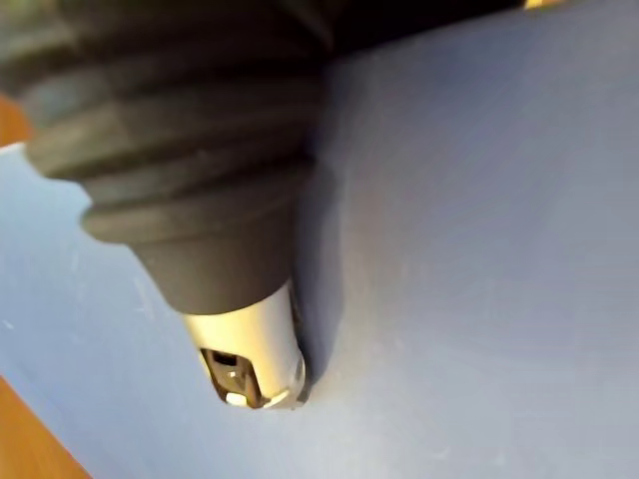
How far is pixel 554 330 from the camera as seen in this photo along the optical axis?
5.30 inches

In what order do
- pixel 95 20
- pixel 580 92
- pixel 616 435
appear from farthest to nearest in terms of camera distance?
pixel 616 435 > pixel 580 92 > pixel 95 20

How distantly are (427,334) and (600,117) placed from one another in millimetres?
113

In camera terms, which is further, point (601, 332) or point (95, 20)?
point (601, 332)

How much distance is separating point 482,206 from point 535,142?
22 millimetres

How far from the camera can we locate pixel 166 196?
0.06 m

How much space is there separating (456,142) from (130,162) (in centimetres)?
8.6

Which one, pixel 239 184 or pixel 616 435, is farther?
pixel 616 435

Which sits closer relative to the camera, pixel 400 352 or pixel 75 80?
pixel 75 80

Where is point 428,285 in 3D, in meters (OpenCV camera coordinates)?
(0.057, 0.017, 0.145)

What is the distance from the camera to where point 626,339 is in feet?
0.33

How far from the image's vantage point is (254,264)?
7.8cm

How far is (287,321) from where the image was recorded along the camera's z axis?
10.0cm

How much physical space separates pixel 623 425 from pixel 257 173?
8.34 inches

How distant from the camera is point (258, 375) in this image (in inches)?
4.10

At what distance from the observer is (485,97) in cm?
7.8

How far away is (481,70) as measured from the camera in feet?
0.25

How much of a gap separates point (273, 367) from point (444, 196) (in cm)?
9.6

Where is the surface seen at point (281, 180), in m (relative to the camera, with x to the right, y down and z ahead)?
(-0.007, -0.016, 0.069)

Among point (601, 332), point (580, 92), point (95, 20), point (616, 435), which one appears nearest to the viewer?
point (95, 20)

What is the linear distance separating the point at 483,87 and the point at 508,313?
0.343ft

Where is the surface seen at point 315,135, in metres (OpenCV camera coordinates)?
(0.001, -0.036, 0.093)

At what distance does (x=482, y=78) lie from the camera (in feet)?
0.25
